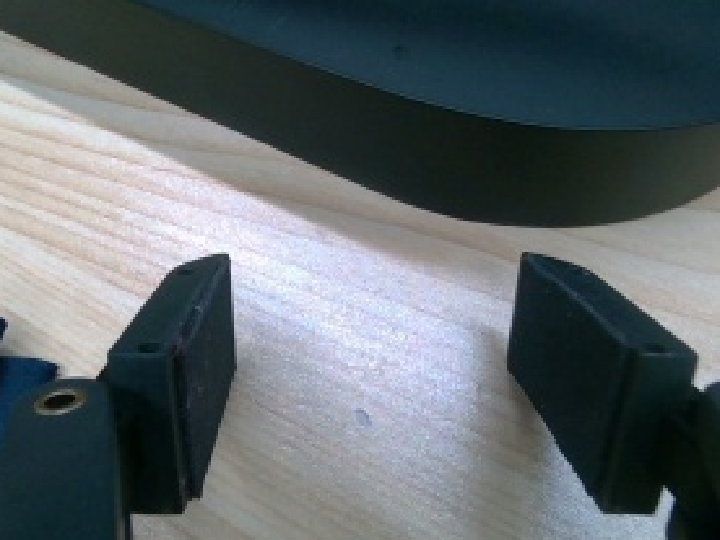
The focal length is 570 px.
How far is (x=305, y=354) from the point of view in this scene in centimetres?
10.9

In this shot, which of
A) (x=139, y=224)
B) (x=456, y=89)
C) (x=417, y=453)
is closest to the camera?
(x=417, y=453)

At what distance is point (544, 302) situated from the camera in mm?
85

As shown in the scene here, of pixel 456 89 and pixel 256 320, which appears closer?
pixel 256 320

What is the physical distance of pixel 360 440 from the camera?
101mm

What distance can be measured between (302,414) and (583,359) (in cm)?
5.1

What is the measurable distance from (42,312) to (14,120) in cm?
5.8

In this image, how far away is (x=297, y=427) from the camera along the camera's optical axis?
102 mm

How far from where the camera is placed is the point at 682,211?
13.1 cm

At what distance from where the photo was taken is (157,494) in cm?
6.7

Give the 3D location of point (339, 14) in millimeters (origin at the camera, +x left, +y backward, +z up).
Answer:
(6, -157, 71)

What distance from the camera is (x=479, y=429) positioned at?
10.3cm

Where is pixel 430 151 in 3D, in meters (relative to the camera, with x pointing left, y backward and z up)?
(-0.013, -0.111, 0.023)

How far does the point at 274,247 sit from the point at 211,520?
0.055 m

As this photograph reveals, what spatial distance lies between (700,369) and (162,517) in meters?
0.103

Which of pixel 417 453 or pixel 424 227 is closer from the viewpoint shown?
pixel 417 453

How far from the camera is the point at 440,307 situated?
11.6 centimetres

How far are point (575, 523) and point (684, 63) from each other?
4.75 inches

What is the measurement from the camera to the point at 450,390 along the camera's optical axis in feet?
0.350

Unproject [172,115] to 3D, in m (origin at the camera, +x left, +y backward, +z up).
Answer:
(0.047, -0.139, 0.039)

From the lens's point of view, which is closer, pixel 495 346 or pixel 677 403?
pixel 677 403

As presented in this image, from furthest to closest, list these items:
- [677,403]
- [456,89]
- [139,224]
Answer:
1. [456,89]
2. [139,224]
3. [677,403]
